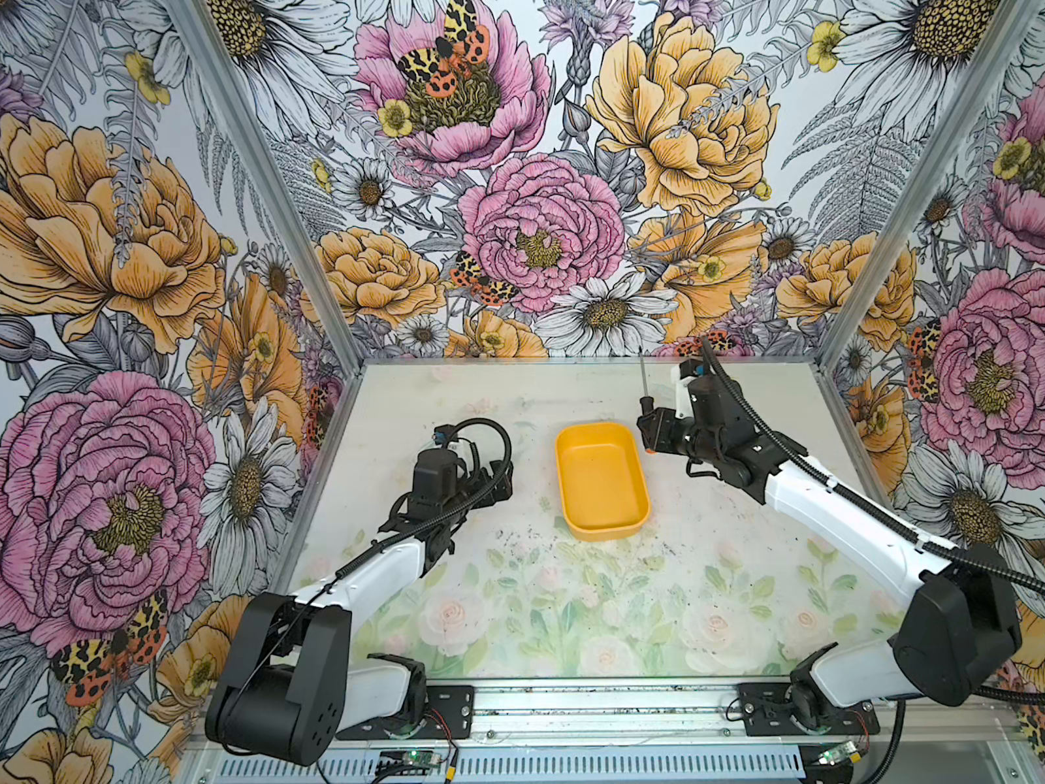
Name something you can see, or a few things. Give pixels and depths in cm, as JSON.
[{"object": "yellow plastic bin", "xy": [602, 484], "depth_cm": 99.7}]
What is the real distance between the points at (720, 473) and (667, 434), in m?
0.122
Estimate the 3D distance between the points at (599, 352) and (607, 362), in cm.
3.5
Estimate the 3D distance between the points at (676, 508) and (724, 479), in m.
0.373
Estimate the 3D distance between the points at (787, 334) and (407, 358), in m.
0.963
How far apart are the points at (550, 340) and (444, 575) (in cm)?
60.9
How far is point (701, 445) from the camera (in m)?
0.685
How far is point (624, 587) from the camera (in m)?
0.883
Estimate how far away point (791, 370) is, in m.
1.252
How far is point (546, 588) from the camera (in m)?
0.880
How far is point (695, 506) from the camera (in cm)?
98.7
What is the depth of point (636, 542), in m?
0.938
